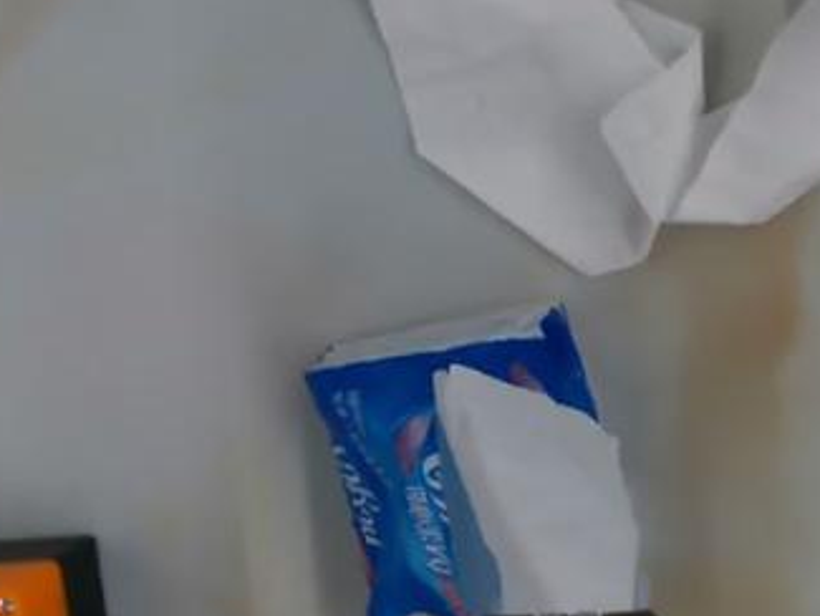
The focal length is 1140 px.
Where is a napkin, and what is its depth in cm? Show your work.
Position in the image: (531, 450)
Edges: (472, 504), (619, 470)
Span in the image = √((619 − 472)² + (504 − 470)²) = 151 px
True span ≈ 5.1 cm
Depth = focal length × true span ÷ span in the image = 1140 × 5.1 ÷ 151 = 38.5 cm
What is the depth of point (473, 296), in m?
0.45
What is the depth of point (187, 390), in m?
0.46
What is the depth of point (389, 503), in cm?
41.8
